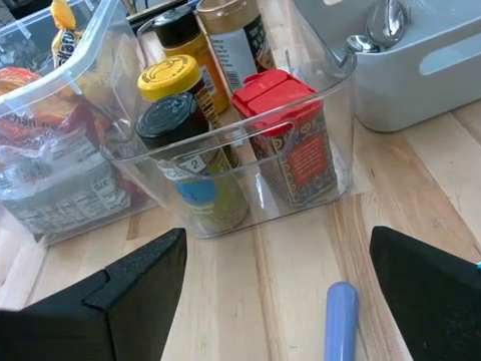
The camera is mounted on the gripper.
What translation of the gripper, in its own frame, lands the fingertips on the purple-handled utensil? Right by 44 millimeters, then down by 79 millimeters, then forward by 56 millimeters
